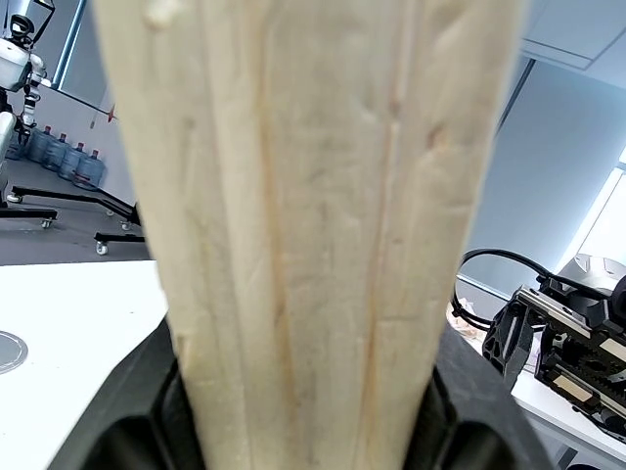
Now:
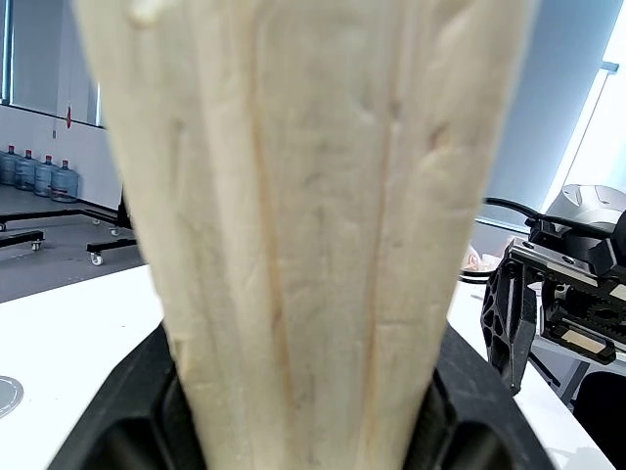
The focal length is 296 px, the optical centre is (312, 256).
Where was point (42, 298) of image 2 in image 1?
[59, 270]
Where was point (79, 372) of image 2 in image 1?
[83, 346]
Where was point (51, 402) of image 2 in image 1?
[52, 369]
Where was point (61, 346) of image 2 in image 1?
[70, 318]
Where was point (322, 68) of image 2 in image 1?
moved
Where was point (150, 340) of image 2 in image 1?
on the gripper
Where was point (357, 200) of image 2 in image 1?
moved
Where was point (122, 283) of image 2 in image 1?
[135, 272]
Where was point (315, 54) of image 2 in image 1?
moved
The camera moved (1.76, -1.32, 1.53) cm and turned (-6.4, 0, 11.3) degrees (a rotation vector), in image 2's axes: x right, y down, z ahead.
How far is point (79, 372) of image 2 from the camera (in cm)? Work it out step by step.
Match in image 1: (83, 346)
Lens distortion: small
Without the rotation = (83, 346) rotated by (6.4, 0, -11.3) degrees = (109, 352)
Disparity in x = 109 - 79 = 30 px
Pixels from centre = 109 - 312 = -203 px
Depth = (focal length * move right - pixels from centre * move ahead) / disparity = (296 * 1.76 - (-203) * 1.53) / 30 = (520.96 - (-310.59)) / 30 = 831.55 / 30 = 27.7 cm
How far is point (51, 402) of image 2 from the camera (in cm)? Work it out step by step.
Match in image 1: (52, 369)
Lens distortion: small
Without the rotation = (52, 369) rotated by (6.4, 0, -11.3) degrees = (86, 379)
Disparity in x = 86 - 51 = 35 px
Pixels from centre = 86 - 312 = -226 px
Depth = (focal length * move right - pixels from centre * move ahead) / disparity = (296 * 1.76 - (-226) * 1.53) / 35 = (520.96 - (-345.78)) / 35 = 866.74 / 35 = 24.8 cm
